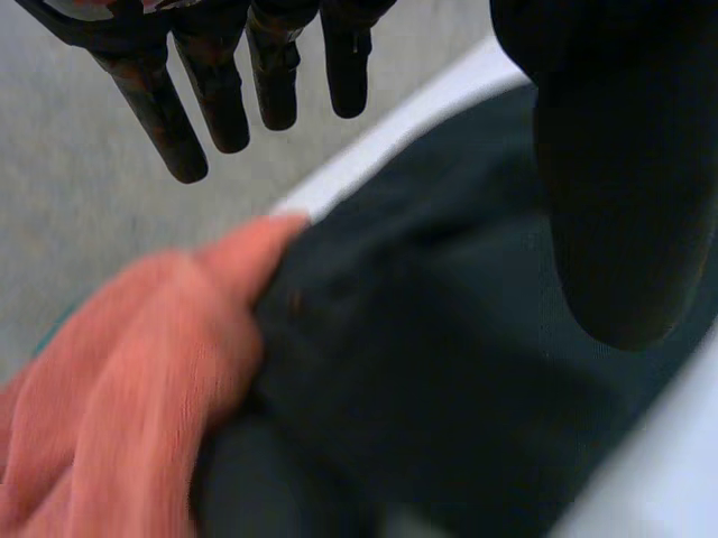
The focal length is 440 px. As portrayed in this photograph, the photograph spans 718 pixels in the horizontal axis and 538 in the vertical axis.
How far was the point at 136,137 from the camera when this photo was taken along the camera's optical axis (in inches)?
22.59

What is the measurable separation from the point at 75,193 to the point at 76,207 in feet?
0.06

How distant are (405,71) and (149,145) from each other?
437 millimetres

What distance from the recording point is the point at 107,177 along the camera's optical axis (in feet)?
1.86

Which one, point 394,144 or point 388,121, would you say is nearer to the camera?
point 394,144

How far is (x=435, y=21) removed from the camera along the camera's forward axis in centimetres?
76.8

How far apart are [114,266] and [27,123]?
19.4 centimetres

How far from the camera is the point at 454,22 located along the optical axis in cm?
78.9

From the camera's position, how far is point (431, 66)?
0.78m

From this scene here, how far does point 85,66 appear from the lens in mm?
532

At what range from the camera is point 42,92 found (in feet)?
1.69

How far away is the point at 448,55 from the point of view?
0.80 meters

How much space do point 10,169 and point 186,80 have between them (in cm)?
23.8

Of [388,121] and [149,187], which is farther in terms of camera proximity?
[388,121]

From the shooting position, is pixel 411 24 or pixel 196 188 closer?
pixel 196 188

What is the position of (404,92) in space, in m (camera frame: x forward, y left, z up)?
(0.766, -0.077, 0.315)

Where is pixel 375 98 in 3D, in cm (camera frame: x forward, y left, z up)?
(74.0, -2.6, 29.5)

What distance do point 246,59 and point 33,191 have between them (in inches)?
12.75

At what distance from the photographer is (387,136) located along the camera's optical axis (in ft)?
2.13

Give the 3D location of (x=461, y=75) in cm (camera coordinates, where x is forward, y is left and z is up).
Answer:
(70.6, -16.4, 31.8)

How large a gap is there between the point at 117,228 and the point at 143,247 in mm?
40
